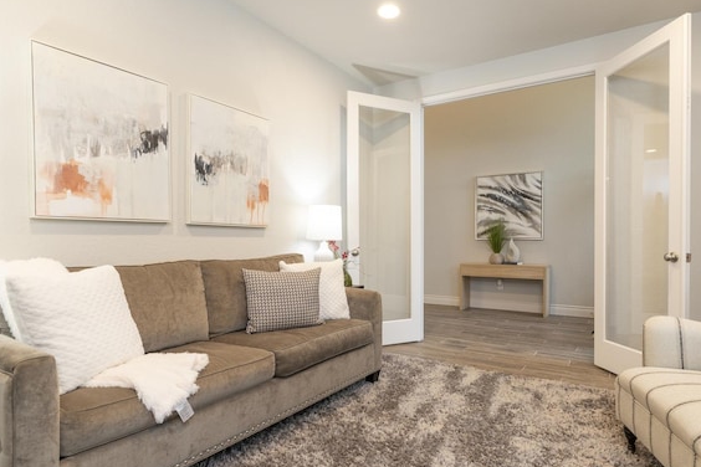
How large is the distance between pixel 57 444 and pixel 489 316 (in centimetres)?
499

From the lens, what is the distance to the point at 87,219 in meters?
2.27

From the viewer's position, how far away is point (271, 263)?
294cm

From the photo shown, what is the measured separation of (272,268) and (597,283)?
2.51 m

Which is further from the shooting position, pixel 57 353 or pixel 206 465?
pixel 206 465

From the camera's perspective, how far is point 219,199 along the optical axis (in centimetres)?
298

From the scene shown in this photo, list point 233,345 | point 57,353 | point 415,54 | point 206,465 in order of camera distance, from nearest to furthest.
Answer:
1. point 57,353
2. point 206,465
3. point 233,345
4. point 415,54

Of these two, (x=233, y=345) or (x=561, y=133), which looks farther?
(x=561, y=133)

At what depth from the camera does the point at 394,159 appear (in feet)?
13.6

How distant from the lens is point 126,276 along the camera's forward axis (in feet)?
6.97

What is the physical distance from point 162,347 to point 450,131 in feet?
17.7

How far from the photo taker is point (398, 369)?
3.10 meters

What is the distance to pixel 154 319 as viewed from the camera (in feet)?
6.87

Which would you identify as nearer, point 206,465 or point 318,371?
point 206,465

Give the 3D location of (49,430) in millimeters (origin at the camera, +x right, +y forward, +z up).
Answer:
(-890, 1260, -584)

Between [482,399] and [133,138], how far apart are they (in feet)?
8.49

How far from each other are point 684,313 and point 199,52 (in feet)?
11.6

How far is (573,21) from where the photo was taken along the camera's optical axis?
10.7ft

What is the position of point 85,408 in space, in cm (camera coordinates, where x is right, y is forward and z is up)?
(-87, 139, -57)

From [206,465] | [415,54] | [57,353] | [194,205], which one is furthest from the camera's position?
[415,54]

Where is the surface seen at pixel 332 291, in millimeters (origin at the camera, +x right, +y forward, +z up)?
(-117, 2788, -387)

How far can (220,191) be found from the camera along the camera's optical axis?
9.81 feet

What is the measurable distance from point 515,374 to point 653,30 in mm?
2900
